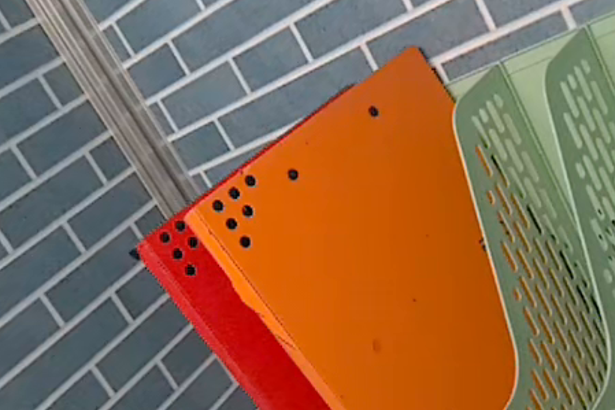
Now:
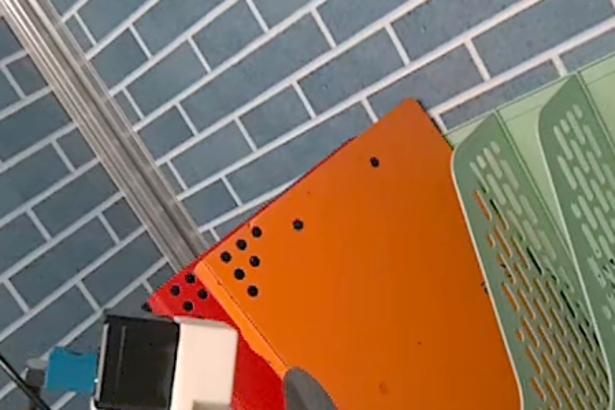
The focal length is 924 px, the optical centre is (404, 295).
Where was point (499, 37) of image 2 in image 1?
out of view
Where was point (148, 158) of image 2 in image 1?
[138, 97]
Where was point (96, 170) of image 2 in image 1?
[84, 108]
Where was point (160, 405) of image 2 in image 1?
moved
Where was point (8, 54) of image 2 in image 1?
out of view
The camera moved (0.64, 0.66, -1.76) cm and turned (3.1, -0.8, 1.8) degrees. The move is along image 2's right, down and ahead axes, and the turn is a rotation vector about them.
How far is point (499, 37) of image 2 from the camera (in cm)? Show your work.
Same point in image 1: out of view, so can't triangulate
Depth by eye ≈ 73.2 cm
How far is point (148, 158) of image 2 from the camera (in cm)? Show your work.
Same point in image 1: (138, 97)
Lens distortion: small, but non-square pixels can throw off triangulation
Depth by eye ≈ 102.1 cm
